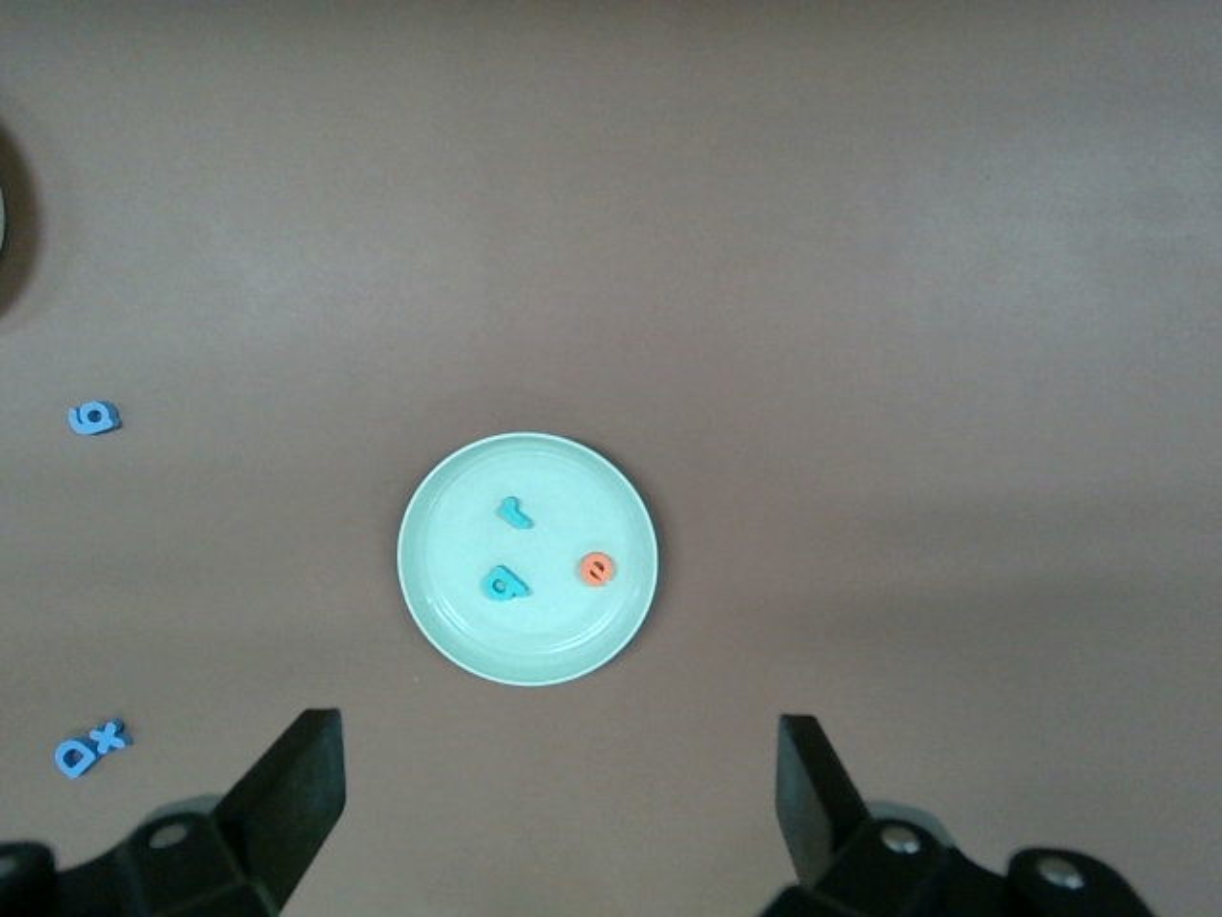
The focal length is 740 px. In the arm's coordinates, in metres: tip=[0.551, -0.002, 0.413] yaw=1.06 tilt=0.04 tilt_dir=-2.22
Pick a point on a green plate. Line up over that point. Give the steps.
Green plate: pixel (503, 524)
Where the gripper would land: (615, 482)
Offset right in the image ≈ -0.090 m
Offset up in the image ≈ -0.034 m
Image right, in the arm's axes = (cos(yaw), sin(yaw)) = (cos(1.06), sin(1.06)) = (0.489, 0.872)
Image up, in the arm's axes = (-sin(yaw), cos(yaw)) = (-0.872, 0.489)
Move = offset right × image right + offset up × image up = -0.090 × (0.489, 0.872) + (-0.034) × (-0.872, 0.489) = (-0.014, -0.095) m
Target = tip + move = (0.551, -0.002) + (-0.014, -0.095) = (0.537, -0.097) m
Length of the move = √((-0.014)² + (-0.095)²) = 0.096 m
Lined up already (within 0.02 m)? 0.096 ≥ 0.02, so no
